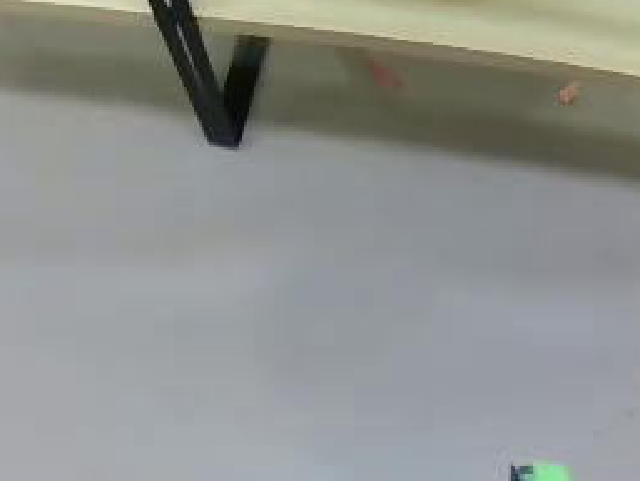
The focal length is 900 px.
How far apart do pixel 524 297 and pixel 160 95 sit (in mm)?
308

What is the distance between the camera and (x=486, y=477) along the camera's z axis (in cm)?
55.8

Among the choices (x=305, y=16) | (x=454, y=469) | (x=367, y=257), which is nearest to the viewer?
(x=305, y=16)

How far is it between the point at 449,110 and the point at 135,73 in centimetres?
24.2

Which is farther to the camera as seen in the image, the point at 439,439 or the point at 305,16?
the point at 439,439

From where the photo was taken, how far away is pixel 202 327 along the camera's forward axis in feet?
1.992

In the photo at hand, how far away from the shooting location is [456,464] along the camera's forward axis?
1.847 ft

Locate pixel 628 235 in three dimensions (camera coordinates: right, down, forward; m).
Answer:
(0.216, -0.004, 0.605)

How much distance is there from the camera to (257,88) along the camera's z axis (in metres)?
0.667

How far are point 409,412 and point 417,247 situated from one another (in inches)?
4.45

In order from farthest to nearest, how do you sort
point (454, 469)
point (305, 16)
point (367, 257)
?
1. point (367, 257)
2. point (454, 469)
3. point (305, 16)

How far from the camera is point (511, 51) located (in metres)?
0.478

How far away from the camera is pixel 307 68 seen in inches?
26.33

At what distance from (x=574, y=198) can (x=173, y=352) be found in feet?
0.980

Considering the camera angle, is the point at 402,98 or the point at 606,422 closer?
the point at 606,422

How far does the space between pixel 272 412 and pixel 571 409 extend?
0.197m

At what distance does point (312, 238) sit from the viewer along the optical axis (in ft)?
2.041

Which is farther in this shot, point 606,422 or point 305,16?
point 606,422

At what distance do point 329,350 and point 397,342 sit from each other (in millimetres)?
45

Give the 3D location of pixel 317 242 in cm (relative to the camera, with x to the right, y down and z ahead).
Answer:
(-0.1, 0.2, 62.1)

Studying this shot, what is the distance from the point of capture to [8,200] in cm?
65.2

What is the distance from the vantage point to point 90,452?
58.3 centimetres

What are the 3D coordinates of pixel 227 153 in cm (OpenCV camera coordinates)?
(-6.7, -6.4, 65.1)
